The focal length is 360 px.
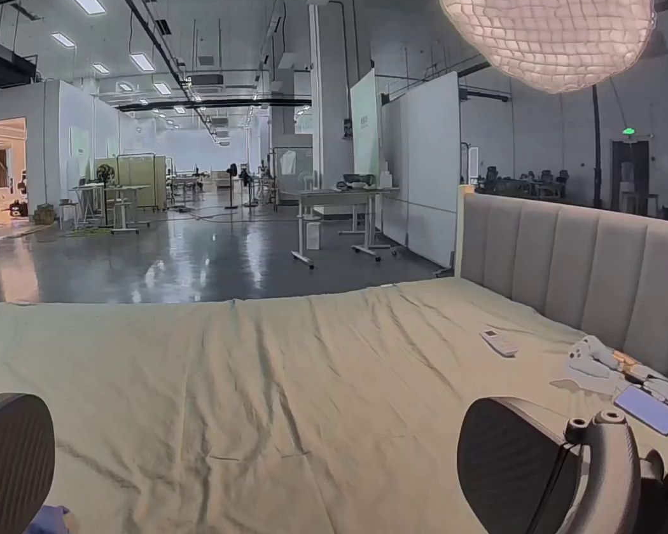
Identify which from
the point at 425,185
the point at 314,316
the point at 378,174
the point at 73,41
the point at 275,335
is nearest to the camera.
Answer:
the point at 275,335

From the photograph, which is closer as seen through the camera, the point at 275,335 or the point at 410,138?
the point at 275,335

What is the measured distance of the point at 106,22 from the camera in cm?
515.2

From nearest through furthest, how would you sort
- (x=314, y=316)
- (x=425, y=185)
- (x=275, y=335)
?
(x=275, y=335) → (x=314, y=316) → (x=425, y=185)

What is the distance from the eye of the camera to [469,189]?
144.5cm

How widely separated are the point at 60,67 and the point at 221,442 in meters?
8.449

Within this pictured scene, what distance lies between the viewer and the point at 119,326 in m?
0.958

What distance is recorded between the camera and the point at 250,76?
7.406 metres

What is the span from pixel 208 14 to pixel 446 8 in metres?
7.530

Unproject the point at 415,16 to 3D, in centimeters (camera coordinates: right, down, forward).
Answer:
(213.2, -551.9, 682.8)

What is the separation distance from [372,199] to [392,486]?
3836 mm

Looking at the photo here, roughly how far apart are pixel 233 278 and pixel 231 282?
0.430ft

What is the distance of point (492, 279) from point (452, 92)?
2.212 metres

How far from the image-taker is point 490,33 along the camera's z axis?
118.7cm

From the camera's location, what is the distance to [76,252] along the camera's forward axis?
3.821 m

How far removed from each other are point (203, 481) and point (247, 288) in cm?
254.8

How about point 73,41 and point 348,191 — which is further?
point 73,41

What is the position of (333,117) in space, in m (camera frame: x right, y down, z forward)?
(0.049, -2.670, 6.155)

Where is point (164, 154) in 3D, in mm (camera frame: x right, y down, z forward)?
(-3493, -2337, 6697)

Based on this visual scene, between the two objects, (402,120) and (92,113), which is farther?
(92,113)

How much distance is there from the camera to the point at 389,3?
6436 mm

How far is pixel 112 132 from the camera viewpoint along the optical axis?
629.1 centimetres

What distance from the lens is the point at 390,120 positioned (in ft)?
14.053
